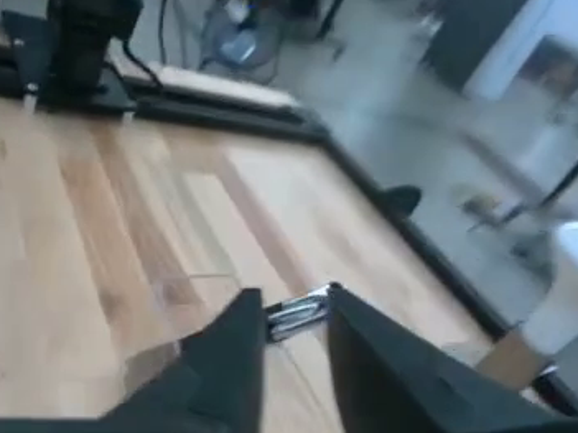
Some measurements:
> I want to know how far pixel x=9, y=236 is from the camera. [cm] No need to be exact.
38 centimeters
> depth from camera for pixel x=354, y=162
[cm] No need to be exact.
76 centimeters
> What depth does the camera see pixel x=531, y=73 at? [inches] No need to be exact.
190 inches
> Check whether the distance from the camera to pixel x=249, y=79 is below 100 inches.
no
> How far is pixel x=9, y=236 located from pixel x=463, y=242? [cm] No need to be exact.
284 centimeters
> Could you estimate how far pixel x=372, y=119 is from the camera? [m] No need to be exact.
3.99 meters
